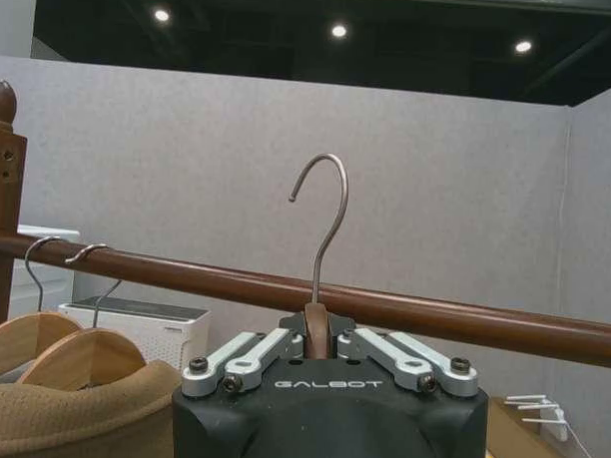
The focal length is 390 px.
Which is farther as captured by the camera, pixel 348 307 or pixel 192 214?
pixel 192 214

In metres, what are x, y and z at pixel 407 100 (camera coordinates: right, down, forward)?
(0.482, -0.608, 1.863)

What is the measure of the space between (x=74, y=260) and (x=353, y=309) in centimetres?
24.2

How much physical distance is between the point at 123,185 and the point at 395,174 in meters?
1.335

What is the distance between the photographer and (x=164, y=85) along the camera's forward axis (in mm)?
1905

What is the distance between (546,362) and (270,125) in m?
1.687

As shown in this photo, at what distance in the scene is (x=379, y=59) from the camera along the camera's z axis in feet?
12.247

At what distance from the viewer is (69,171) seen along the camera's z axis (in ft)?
6.272

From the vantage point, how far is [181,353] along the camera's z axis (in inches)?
59.28

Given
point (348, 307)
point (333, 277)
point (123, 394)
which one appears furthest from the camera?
point (333, 277)

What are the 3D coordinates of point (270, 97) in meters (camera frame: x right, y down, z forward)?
(-0.172, -0.639, 1.902)

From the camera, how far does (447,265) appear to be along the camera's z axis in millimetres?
1869

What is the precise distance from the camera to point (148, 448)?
336 mm

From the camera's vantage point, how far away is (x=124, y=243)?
1.905 metres

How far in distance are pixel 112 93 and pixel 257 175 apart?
2.708 feet

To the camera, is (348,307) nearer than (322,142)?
Yes

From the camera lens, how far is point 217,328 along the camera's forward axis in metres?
1.879
